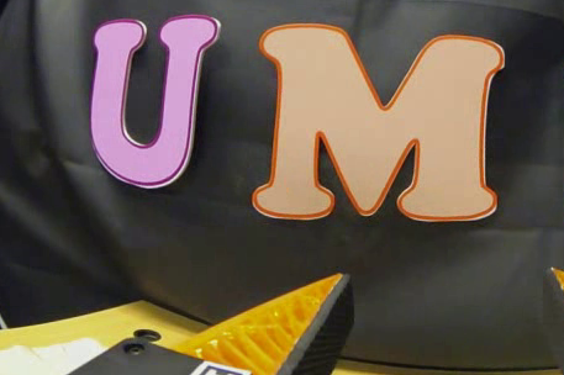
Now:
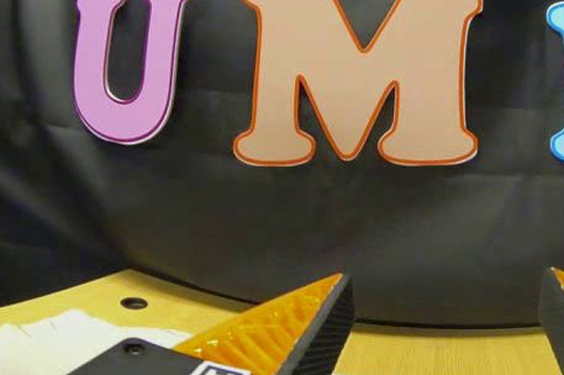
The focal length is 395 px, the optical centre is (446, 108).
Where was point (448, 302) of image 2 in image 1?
[462, 350]
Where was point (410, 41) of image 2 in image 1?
[431, 99]
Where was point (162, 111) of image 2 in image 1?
[180, 158]
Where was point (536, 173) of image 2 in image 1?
[554, 228]
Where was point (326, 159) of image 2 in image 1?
[345, 214]
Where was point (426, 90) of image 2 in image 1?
[446, 148]
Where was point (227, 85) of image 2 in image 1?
[246, 136]
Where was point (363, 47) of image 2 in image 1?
[383, 104]
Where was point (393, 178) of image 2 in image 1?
[411, 232]
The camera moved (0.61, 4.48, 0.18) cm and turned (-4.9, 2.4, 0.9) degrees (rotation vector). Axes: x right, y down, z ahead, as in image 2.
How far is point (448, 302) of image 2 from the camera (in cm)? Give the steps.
In image 1: (462, 350)
Lens distortion: too large to triangulate
Depth by eye ≈ 57.3 cm
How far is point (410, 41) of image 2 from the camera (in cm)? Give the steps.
In image 1: (431, 99)
Lens distortion: too large to triangulate
Depth by eye ≈ 57.2 cm
